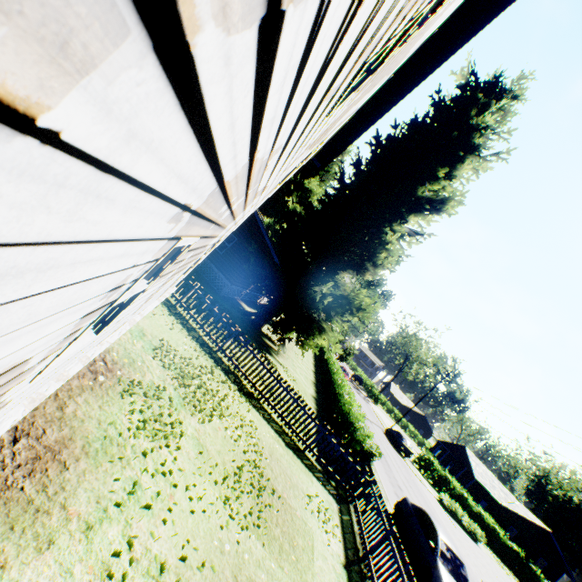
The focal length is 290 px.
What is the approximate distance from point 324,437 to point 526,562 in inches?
1711

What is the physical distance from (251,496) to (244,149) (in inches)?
290

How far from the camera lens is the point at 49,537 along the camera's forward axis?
3.22 meters

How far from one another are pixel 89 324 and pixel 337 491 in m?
11.5

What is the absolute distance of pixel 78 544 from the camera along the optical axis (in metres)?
3.39

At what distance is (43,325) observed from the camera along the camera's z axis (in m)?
1.22

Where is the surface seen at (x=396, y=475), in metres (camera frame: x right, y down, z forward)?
(7.83, 13.73, 21.70)

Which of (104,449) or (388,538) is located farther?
(388,538)

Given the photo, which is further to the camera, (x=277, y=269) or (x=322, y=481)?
(x=277, y=269)

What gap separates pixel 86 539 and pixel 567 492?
85054 millimetres

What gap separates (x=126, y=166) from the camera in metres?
0.68

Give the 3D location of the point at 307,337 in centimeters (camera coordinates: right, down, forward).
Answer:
(109, 304, 1886)

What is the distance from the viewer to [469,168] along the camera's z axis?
19391 millimetres

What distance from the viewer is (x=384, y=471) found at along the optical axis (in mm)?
19484

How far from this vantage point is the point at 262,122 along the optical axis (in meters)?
1.29

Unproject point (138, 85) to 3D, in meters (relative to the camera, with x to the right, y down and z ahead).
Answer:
(-0.26, -0.34, 0.49)

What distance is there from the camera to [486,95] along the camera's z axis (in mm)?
19078

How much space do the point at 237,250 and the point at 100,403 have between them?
15.8 meters

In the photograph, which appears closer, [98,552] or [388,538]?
[98,552]

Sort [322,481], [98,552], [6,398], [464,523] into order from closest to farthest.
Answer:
[6,398] < [98,552] < [322,481] < [464,523]

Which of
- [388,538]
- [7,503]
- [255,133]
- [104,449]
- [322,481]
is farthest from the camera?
[322,481]

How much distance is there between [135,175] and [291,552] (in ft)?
26.3

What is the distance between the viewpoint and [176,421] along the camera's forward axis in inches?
250
